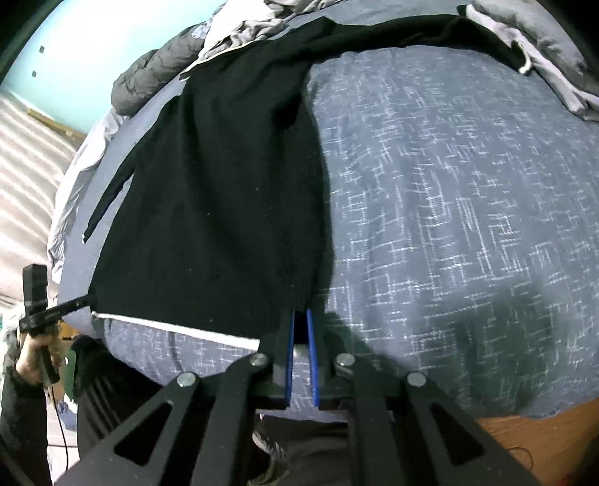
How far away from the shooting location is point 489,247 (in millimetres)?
93

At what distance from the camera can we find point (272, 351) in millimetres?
85

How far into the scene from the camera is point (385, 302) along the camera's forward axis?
113mm

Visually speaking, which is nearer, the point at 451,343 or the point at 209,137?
the point at 451,343

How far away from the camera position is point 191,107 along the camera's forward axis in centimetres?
34.4

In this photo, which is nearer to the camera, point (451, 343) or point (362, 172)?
point (451, 343)

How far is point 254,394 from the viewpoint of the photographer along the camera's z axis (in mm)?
64

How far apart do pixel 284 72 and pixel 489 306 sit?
360 millimetres

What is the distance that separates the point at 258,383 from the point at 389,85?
0.889 ft

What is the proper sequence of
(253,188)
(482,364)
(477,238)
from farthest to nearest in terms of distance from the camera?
(253,188)
(477,238)
(482,364)

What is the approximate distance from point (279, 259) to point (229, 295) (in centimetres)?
4.7

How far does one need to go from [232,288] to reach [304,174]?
0.103 meters

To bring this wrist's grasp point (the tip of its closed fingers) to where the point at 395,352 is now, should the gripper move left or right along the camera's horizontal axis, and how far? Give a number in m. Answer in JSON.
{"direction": "right", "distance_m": 0.048}

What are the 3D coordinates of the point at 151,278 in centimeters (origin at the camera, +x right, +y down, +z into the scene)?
(-15.9, 2.4, 21.0)

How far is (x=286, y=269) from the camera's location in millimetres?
147

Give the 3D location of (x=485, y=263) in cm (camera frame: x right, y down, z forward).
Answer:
(9.9, 0.4, 9.2)

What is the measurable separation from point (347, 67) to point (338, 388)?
332 millimetres

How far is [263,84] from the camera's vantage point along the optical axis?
0.261 m

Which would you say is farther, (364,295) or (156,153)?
(156,153)

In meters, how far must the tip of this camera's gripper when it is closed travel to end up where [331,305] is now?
0.020

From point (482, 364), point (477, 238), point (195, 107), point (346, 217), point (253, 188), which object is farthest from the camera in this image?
point (195, 107)

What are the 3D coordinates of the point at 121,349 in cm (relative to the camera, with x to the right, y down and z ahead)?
(-25.4, 13.3, 23.5)

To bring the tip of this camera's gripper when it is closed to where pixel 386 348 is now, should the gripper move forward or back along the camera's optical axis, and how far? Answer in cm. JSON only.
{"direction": "back", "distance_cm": 2.4}

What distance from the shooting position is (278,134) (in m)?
0.205

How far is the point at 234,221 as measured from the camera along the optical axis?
0.183 m

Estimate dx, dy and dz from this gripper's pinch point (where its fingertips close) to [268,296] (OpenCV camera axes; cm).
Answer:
(-2.0, -1.0, 1.7)

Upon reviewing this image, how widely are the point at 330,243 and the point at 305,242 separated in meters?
0.016
